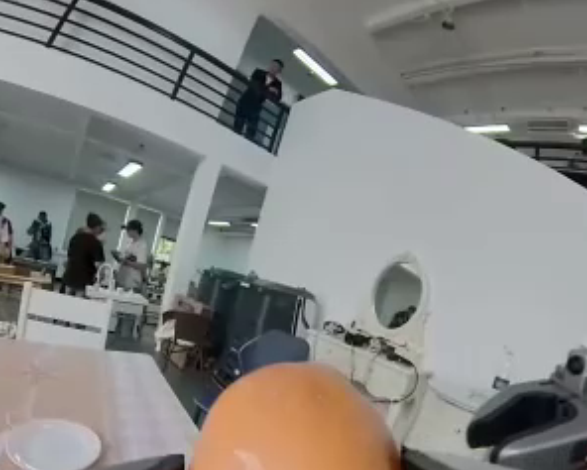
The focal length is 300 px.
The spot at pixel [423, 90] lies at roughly 6867 millimetres from the camera.
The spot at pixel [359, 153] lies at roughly 3282 millimetres from the camera.
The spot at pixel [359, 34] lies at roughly 5559 millimetres from the camera.
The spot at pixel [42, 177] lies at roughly 5426 millimetres from the camera.
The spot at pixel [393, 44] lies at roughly 5808 millimetres from the camera.
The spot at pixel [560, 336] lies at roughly 1513 millimetres from the camera.
